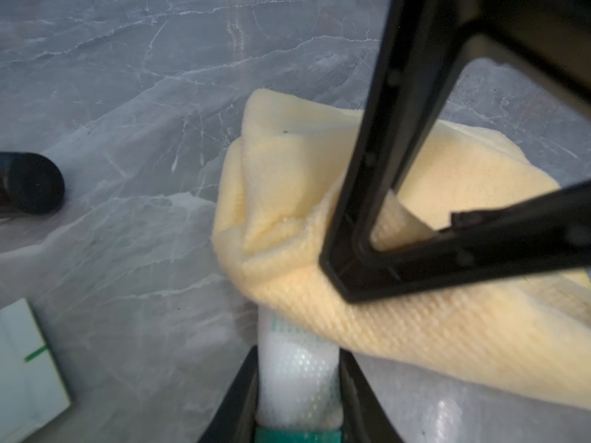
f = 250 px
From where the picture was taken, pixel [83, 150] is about 5.8 inches away.
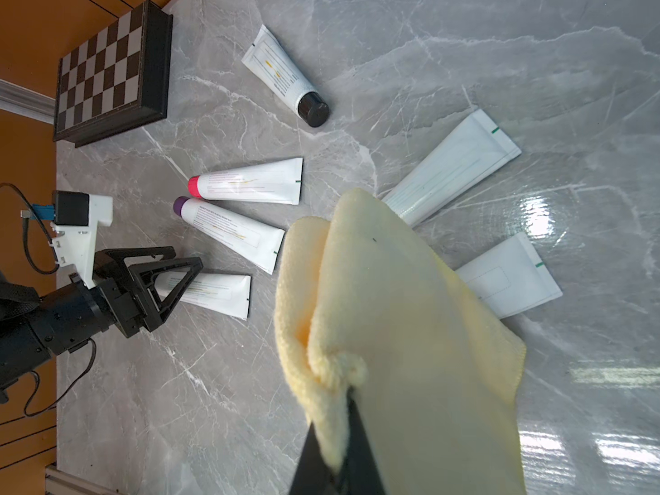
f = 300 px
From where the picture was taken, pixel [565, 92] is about 8.7 inches away.
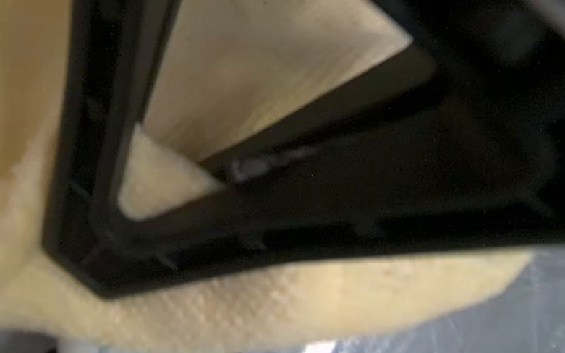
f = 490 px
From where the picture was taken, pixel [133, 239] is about 2.9 inches away.
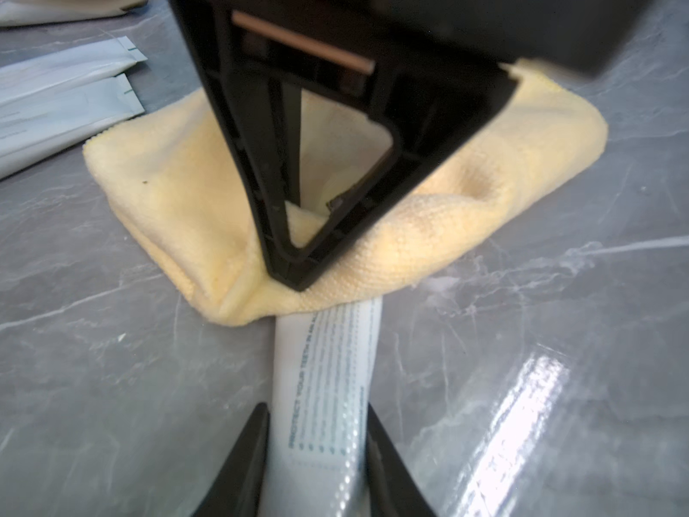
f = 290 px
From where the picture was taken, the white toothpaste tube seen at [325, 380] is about 3.4 inches away.
